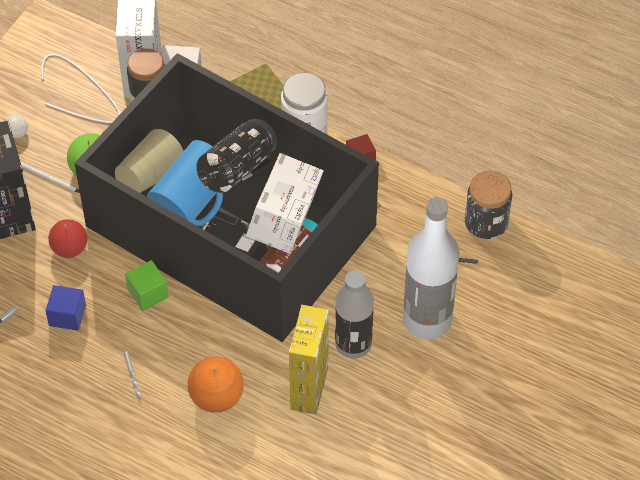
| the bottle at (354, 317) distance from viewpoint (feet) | 9 |
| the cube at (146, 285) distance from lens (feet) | 10 |
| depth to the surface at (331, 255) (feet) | 10 |
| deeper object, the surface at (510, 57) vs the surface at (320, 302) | surface at (510, 57) |
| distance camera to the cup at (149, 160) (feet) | 10 |
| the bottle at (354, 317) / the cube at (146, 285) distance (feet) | 1 |
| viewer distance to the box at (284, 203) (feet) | 9 |
